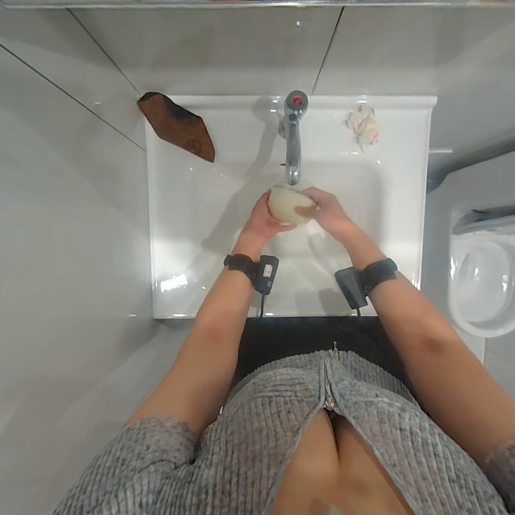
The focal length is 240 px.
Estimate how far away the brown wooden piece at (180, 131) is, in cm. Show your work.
Opposite edges: (137, 100), (214, 149)
True span ≈ 18.7 cm
Span in pixels = √((214 − 137)² + (149 − 100)²) = 91 px
Distance = focal length × true span / span in pixels = 240 × 18.7 / 91 = 49.3 cm
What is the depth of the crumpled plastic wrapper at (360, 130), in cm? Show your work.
Opposite edges: (355, 108), (374, 143)
True span ≈ 8.4 cm
Span in pixels = √((374 − 355)² + (143 − 108)²) = 40 px
Distance = focal length × true span / span in pixels = 240 × 8.4 / 40 = 50.4 cm
